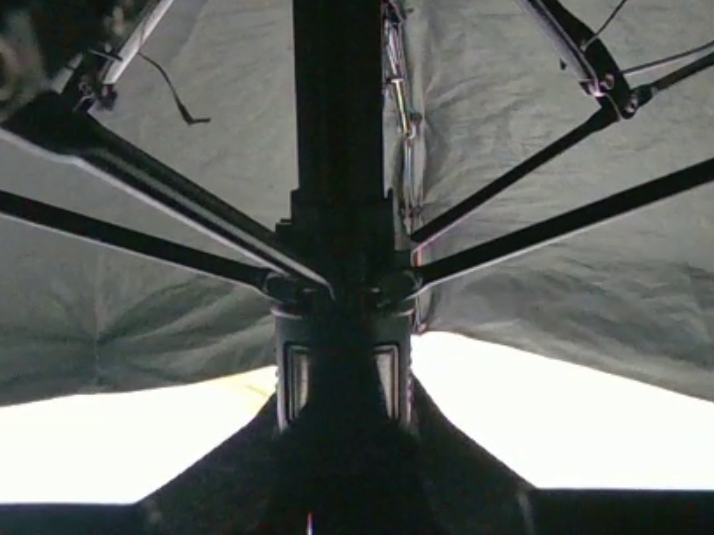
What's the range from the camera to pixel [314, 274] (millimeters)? 110
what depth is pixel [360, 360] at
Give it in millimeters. 111
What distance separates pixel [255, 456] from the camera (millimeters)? 91
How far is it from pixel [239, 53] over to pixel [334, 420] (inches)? 11.2
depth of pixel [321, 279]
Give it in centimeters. 11.1
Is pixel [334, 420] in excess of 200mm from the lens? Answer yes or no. no
